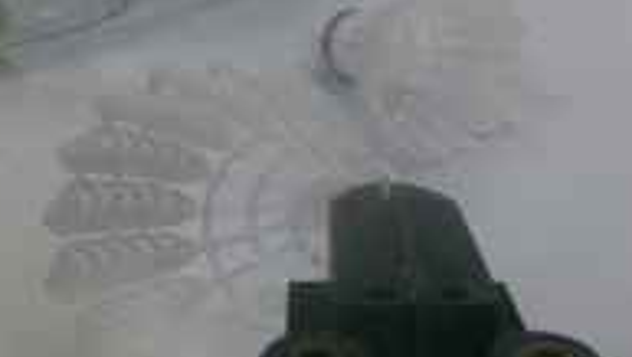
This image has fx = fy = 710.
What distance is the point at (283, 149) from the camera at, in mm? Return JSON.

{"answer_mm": 176}

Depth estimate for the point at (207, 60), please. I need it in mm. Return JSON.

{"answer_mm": 300}

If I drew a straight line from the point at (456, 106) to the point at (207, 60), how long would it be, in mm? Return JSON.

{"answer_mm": 107}

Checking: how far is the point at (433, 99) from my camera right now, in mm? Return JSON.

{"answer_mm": 263}

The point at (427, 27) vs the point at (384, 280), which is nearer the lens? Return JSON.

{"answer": "point at (384, 280)"}

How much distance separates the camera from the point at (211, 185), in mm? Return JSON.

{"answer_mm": 175}

